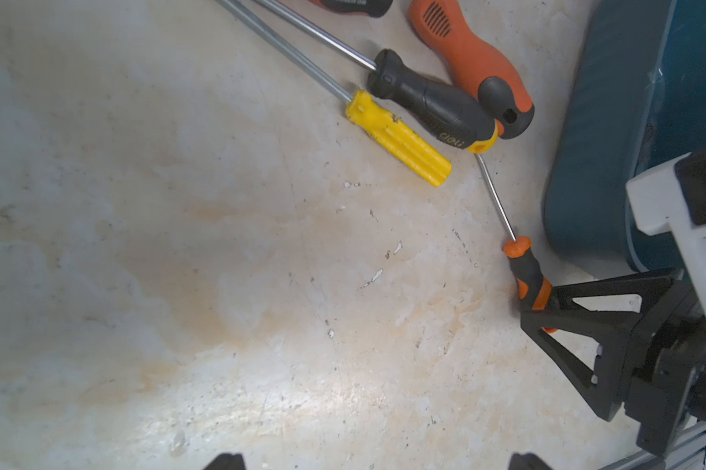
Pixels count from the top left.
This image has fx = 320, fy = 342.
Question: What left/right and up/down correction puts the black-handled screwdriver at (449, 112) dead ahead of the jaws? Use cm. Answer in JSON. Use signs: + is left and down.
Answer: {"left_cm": -5, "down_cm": -9}

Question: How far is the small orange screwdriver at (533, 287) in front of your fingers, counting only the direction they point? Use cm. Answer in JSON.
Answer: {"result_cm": 15}

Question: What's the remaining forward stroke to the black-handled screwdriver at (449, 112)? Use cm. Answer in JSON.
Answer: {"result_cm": 14}

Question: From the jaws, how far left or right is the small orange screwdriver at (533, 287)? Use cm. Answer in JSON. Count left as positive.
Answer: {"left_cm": -13}

